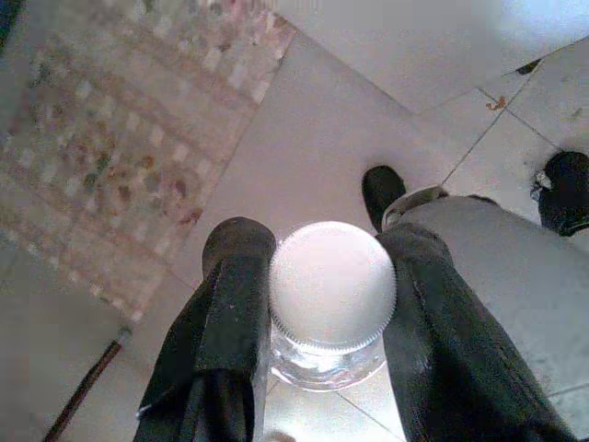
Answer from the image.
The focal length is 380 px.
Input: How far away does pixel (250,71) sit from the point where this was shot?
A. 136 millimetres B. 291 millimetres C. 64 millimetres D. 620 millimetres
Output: D.
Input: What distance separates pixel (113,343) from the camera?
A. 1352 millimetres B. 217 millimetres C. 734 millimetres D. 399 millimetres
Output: C.
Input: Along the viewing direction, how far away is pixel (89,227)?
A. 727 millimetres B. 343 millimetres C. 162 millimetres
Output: A.
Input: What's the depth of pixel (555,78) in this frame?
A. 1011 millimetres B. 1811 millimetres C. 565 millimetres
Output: C.
